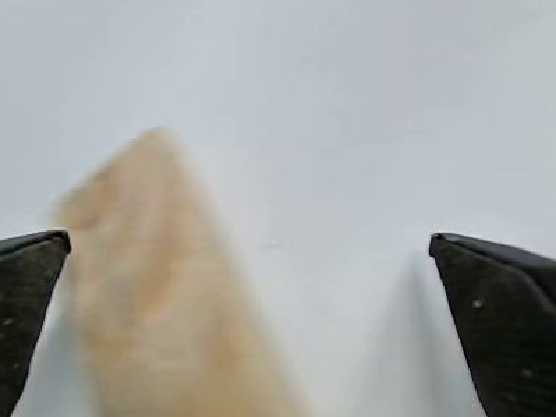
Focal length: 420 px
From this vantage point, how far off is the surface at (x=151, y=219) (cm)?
11.7 cm
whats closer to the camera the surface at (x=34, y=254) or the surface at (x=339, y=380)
the surface at (x=34, y=254)
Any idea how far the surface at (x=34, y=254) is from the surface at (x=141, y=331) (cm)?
3.4 cm
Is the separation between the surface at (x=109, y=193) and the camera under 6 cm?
no
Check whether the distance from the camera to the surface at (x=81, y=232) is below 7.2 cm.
no
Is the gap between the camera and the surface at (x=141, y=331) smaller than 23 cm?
yes
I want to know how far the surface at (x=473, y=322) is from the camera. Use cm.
8.5 cm
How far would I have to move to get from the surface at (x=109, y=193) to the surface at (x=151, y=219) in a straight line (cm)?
1.9 cm
